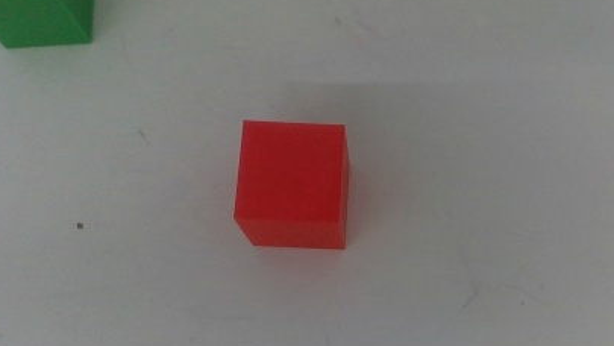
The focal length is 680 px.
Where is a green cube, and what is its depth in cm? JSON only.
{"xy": [29, 0], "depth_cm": 37.0}
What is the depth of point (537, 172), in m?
0.38
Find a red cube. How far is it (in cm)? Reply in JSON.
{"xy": [291, 176], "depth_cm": 32.4}
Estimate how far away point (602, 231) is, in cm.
36.8
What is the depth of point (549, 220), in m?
0.37
